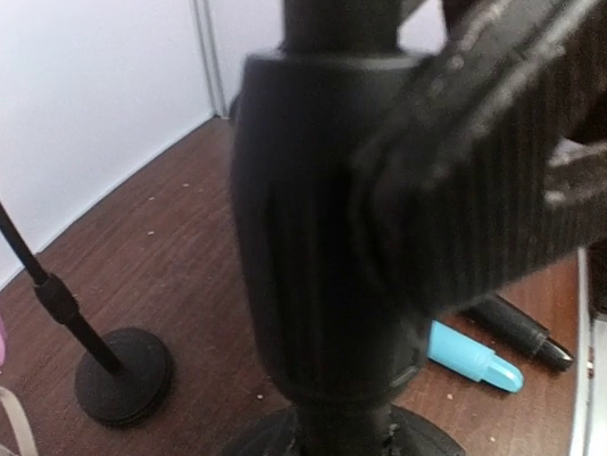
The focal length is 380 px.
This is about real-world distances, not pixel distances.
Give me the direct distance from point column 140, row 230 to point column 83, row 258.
Measured in 3D, the distance from point column 140, row 230 to point column 83, row 258 is 9.4 centimetres.
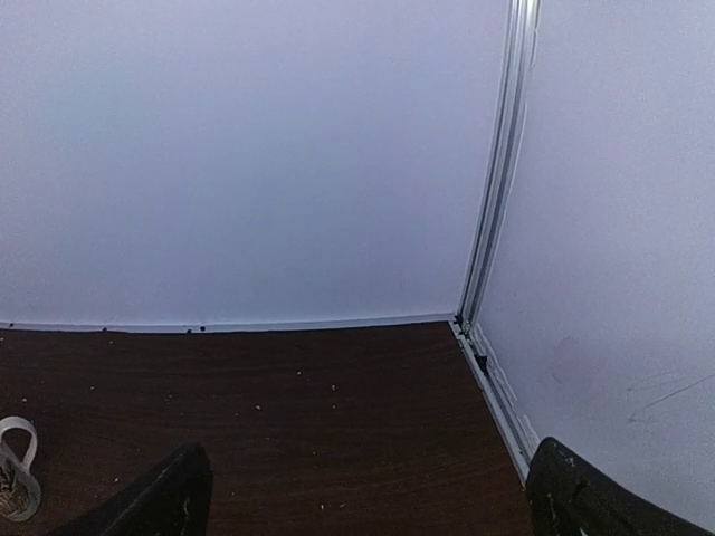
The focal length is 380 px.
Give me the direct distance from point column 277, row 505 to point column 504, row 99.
Measured in 3D, the distance from point column 277, row 505 to point column 504, row 99 is 62.9 centimetres.
